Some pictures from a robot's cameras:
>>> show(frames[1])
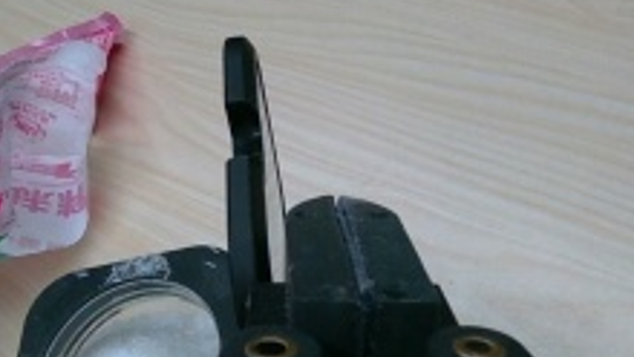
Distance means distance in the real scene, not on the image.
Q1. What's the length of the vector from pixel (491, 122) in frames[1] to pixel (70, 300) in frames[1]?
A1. 21.3 centimeters

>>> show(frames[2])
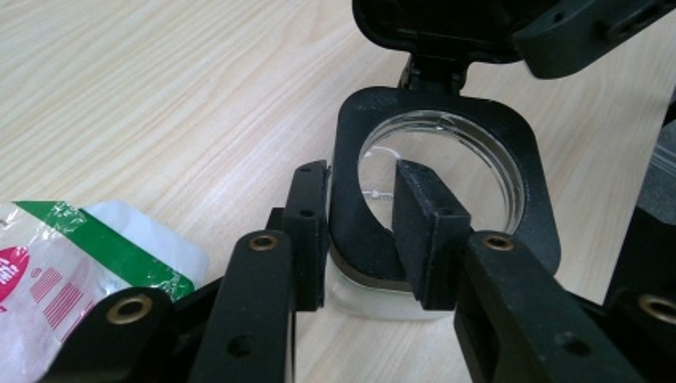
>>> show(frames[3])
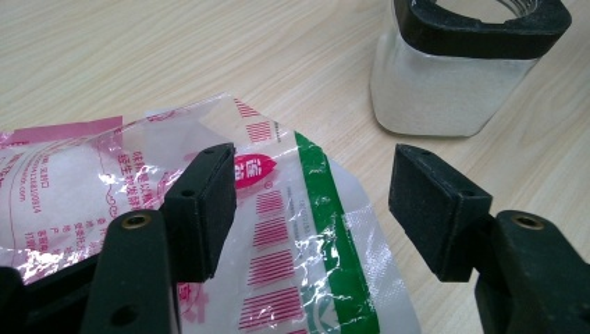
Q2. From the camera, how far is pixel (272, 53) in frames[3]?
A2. 25.1 centimeters

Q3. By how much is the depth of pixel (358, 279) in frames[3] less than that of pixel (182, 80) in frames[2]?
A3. 13.2 centimeters

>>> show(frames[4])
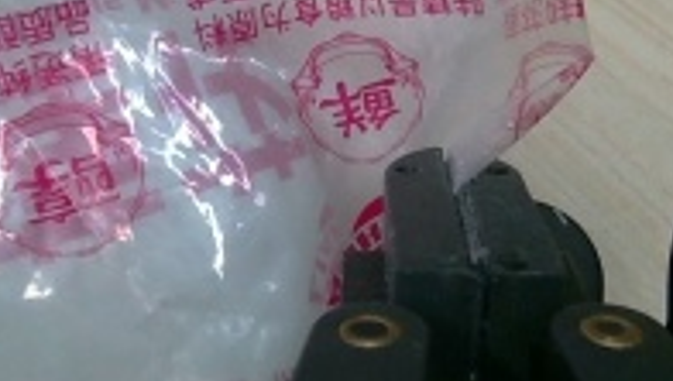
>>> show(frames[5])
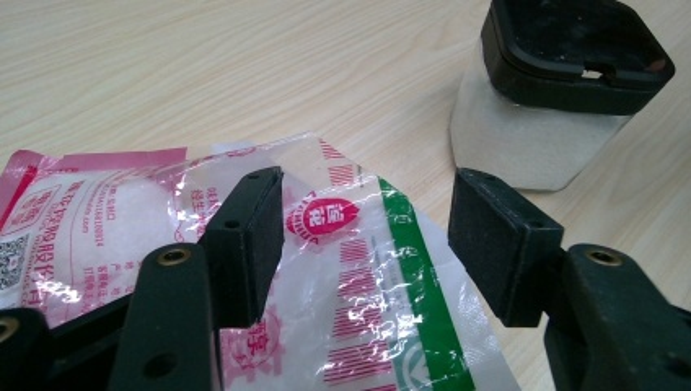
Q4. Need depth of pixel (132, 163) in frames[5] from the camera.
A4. 20.0 centimeters

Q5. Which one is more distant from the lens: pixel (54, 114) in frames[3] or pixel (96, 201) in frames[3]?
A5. Pixel (54, 114) in frames[3]

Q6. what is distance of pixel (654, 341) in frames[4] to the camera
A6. 6.9 centimeters

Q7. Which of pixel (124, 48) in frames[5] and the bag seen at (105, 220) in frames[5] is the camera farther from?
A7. Pixel (124, 48) in frames[5]

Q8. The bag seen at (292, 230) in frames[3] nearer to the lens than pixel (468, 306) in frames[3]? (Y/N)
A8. Y

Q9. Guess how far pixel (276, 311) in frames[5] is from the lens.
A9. 12.9 centimeters

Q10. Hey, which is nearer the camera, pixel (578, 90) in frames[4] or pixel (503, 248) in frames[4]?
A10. Pixel (503, 248) in frames[4]

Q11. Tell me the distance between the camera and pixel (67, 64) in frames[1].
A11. 35.2 centimeters

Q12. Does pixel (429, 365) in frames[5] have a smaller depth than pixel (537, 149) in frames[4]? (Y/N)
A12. Y

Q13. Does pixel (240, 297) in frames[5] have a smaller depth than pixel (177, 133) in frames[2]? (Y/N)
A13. Y

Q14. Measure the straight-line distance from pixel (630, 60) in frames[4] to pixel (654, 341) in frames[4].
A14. 20.1 centimeters

